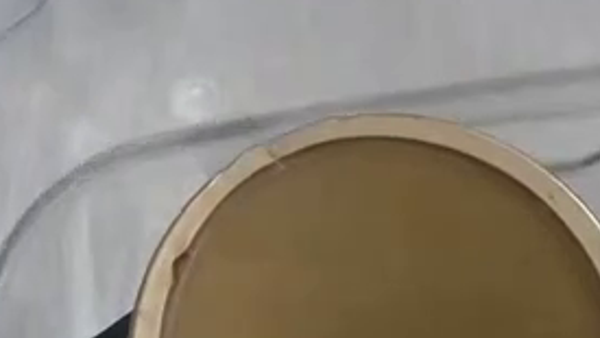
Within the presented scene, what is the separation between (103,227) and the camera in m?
0.230

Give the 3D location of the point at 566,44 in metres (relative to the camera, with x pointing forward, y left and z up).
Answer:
(0.246, -0.091, 0.042)

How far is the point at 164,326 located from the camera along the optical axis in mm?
83

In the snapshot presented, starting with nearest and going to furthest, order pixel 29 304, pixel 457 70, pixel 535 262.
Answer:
pixel 535 262 < pixel 29 304 < pixel 457 70

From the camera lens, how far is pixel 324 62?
9.77 inches

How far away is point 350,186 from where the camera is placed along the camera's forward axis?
8.8 cm

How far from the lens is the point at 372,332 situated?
82 millimetres

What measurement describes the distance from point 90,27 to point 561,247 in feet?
0.694

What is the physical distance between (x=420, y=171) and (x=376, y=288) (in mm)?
16

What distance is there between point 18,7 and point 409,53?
0.460 feet

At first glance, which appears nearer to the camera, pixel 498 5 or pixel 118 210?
pixel 118 210

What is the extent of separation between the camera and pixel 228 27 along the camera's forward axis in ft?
0.836

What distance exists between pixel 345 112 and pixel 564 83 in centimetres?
7.4

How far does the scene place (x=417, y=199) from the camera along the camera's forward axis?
87mm

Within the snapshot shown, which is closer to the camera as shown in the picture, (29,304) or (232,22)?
(29,304)

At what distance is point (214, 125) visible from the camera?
24.2cm

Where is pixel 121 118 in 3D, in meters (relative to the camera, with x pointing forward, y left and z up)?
(0.244, 0.060, 0.017)

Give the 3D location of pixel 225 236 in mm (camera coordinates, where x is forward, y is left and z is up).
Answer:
(87, 9, -8)

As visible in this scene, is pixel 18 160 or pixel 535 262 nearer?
pixel 535 262

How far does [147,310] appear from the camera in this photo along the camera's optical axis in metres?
0.084

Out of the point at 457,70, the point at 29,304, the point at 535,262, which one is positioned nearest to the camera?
the point at 535,262

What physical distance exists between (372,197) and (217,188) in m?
0.019
